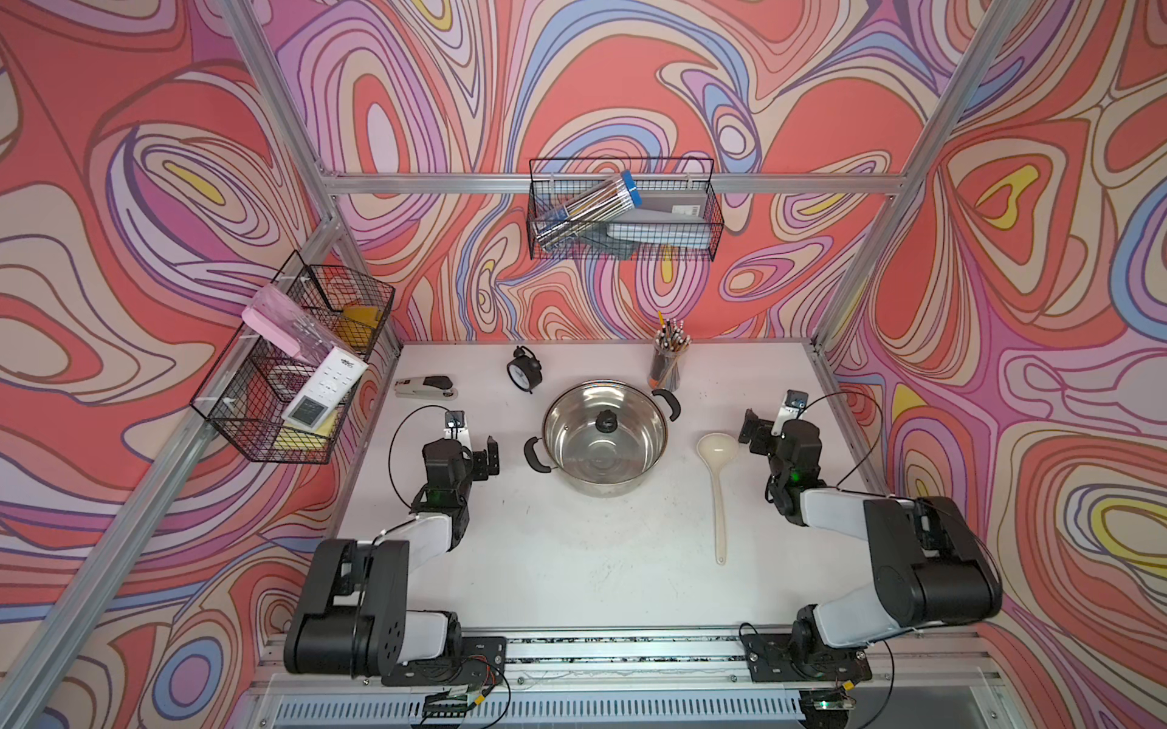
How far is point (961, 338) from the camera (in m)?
0.794
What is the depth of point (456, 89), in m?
0.807
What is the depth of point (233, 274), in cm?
70.4
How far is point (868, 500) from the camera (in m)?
0.508
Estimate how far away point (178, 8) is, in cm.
60.8
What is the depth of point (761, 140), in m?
0.880
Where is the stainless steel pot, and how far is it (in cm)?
(603, 440), 103.2 cm
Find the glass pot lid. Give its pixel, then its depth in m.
(605, 431), 0.884 m
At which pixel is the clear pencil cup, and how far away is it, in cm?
(671, 338), 100.6 cm
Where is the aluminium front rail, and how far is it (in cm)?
(697, 682), 73.8 cm
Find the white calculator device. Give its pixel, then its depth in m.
(329, 384), 0.696 m
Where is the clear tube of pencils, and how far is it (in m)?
(620, 196), 0.788 m
